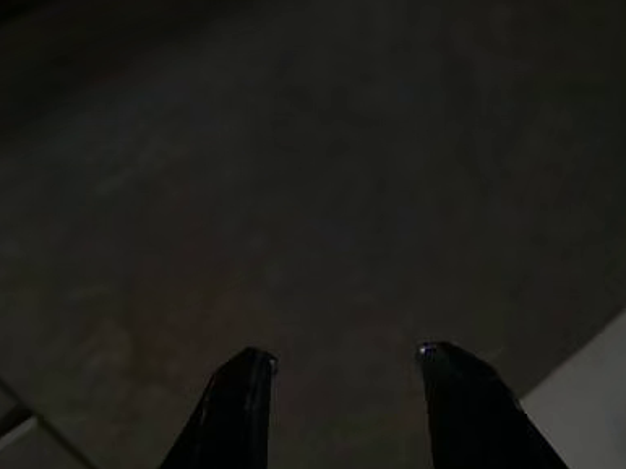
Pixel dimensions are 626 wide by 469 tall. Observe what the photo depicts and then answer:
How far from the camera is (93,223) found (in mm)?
327

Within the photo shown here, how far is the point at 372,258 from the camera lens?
488mm

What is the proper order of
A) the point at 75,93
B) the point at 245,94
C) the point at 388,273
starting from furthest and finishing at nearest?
the point at 388,273 → the point at 245,94 → the point at 75,93

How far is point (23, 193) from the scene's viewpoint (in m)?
0.297

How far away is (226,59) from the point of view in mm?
325

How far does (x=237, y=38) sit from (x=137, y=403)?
23.8 cm

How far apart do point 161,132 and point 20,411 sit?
0.592 feet

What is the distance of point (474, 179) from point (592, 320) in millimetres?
476

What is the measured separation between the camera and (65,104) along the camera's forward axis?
0.943 ft

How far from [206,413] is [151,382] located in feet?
1.145

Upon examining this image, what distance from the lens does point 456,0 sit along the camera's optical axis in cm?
40.0

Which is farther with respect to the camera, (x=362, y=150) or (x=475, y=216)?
(x=475, y=216)

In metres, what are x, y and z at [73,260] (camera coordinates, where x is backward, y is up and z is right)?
(-0.332, -0.013, -0.123)

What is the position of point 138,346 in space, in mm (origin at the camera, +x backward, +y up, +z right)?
(-391, -67, -106)

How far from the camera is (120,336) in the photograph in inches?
14.90

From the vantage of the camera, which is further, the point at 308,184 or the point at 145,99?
the point at 308,184

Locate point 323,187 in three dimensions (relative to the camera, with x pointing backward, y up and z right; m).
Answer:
(-0.415, 0.030, 0.006)

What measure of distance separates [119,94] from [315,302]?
0.227 m

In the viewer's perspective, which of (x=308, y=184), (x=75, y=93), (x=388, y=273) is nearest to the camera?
(x=75, y=93)

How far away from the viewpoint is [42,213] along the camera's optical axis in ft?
1.009

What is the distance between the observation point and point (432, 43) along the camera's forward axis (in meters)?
0.407

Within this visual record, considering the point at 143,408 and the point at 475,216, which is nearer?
the point at 143,408

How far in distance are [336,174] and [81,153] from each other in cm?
16.5
